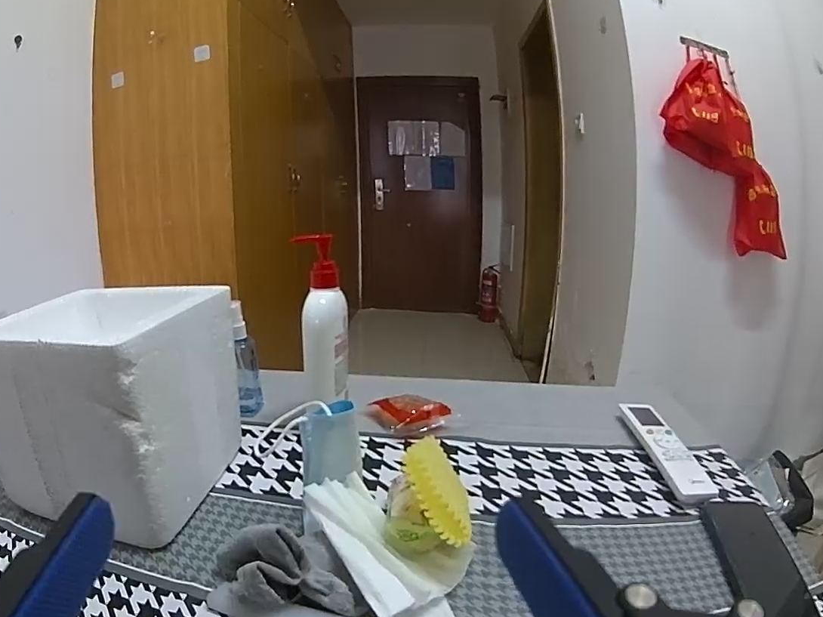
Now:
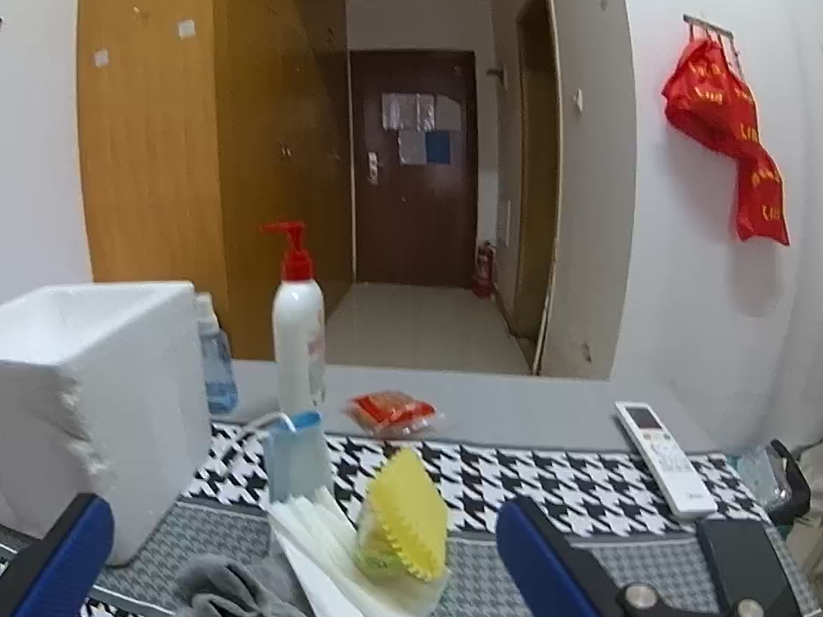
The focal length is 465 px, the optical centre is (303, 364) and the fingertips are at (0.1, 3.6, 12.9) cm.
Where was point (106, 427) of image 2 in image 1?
[155, 411]
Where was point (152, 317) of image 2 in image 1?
[195, 314]
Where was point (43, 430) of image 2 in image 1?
[95, 411]
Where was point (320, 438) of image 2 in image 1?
[353, 424]
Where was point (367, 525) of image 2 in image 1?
[398, 502]
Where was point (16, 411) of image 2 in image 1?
[68, 393]
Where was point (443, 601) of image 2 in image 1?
[469, 574]
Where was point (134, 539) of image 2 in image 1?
[173, 524]
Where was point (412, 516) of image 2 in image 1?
[442, 487]
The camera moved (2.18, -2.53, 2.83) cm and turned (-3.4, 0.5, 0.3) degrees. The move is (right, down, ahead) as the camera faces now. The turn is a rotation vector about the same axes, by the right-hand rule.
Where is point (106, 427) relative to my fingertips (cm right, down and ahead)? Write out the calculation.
Match in image 1: (155, 411)
Lens distortion: too large to triangulate
Depth by eye: about 26.4 cm
Right of the camera: about -12.1 cm
Down from the camera: about 3.9 cm
From the fingertips = (right, down, depth) - fingertips = (-12.1, 3.9, 26.4) - (0.1, 3.6, 12.9) = (-12.2, 0.3, 13.5) cm
Would closing now pinch that exact spot? no
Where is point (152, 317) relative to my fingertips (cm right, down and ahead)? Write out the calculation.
Match in image 1: (195, 314)
Lens distortion: too large to triangulate
Depth by eye: about 31.2 cm
Right of the camera: about -10.6 cm
Down from the camera: about -3.3 cm
From the fingertips = (right, down, depth) - fingertips = (-10.6, -3.3, 31.2) - (0.1, 3.6, 12.9) = (-10.7, -6.9, 18.3) cm
Would closing now pinch that exact spot? no
